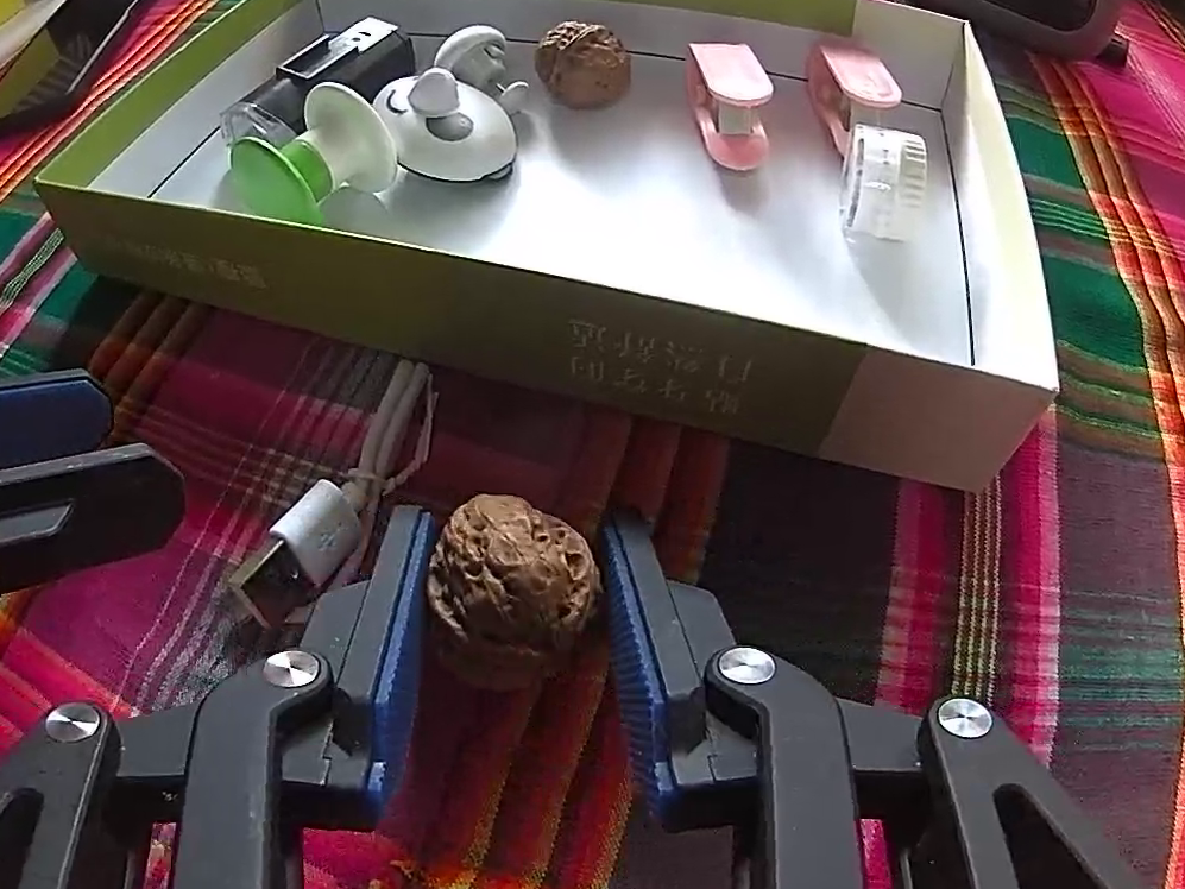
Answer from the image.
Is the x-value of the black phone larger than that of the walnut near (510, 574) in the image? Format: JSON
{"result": "no"}

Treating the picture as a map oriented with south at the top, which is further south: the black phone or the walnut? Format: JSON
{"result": "the black phone"}

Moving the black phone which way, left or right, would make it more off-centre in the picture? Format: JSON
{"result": "left"}

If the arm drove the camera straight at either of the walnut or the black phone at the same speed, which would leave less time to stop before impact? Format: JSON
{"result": "the walnut"}

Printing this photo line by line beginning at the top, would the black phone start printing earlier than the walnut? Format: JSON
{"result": "yes"}

